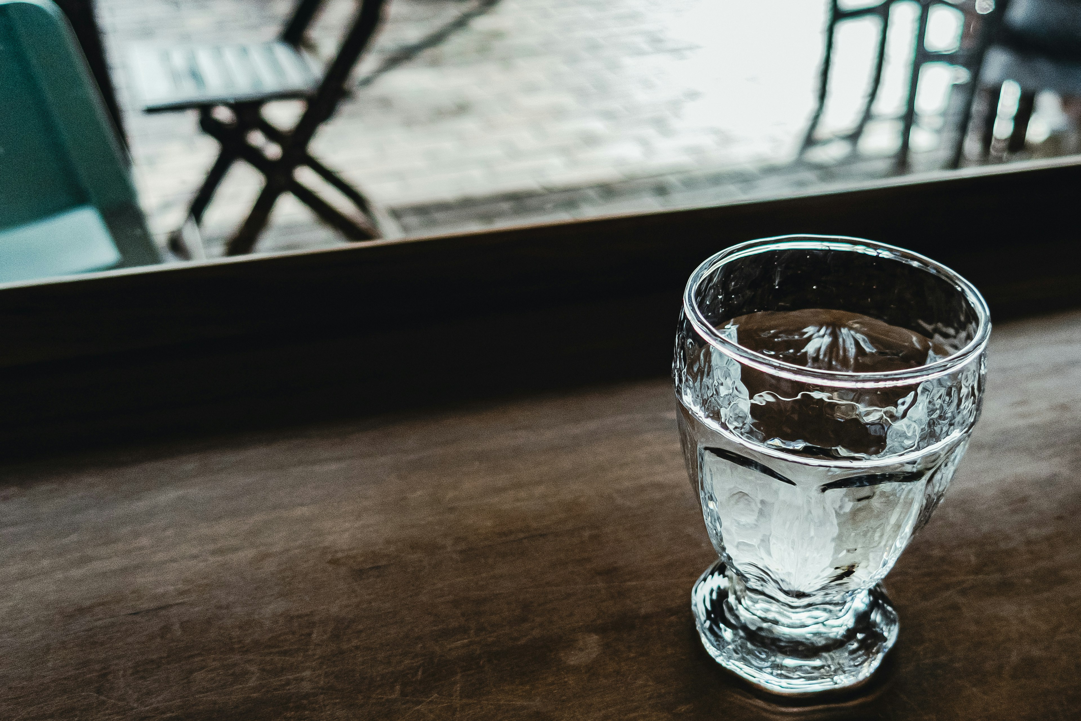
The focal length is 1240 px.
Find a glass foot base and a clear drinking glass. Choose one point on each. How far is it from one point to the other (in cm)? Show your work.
Glass foot base: pixel (786, 652), depth ≈ 33.6 cm
Clear drinking glass: pixel (818, 443), depth ≈ 34.0 cm
Gap in the image plane ≈ 5.7 cm
Depth gap = 34.0 - 33.6 = 0.4 cm
Total distance = √(gap in the image plane² + depth gap²) = √(5.7² + 0.4²) = 5.7 cm
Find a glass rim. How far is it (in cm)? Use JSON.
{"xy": [822, 374], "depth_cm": 30.8}
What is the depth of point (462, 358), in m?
0.413
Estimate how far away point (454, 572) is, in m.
0.352
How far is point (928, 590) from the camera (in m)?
0.348
